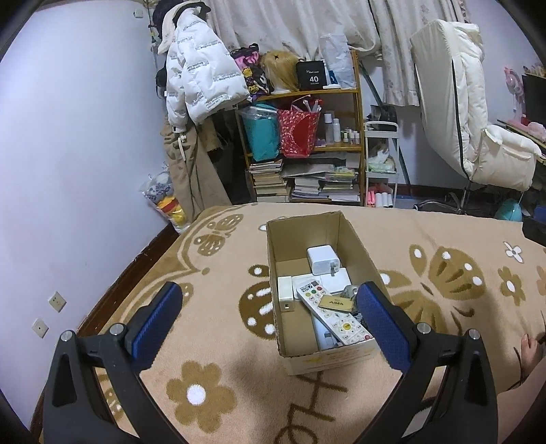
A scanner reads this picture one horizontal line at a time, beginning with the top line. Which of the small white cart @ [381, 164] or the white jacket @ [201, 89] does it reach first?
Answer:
The white jacket
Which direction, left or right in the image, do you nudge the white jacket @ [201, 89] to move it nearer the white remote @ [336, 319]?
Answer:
Right
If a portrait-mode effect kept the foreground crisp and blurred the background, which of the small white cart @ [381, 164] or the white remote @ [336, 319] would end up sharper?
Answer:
The white remote
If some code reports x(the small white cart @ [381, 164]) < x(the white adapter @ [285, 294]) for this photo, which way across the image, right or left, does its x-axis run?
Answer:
Left
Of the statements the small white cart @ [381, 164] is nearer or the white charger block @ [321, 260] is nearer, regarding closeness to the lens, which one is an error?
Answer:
The small white cart is nearer
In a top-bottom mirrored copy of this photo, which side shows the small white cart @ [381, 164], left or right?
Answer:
Right
